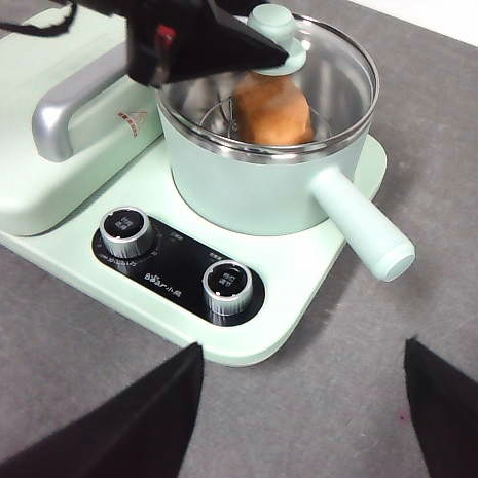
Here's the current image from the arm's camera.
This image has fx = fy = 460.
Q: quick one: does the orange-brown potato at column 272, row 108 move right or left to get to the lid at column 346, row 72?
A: Right
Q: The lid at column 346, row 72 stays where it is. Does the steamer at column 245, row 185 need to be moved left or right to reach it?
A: Right
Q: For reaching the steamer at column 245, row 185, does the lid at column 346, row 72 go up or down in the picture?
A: Down
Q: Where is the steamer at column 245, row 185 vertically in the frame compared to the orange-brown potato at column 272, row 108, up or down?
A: Down
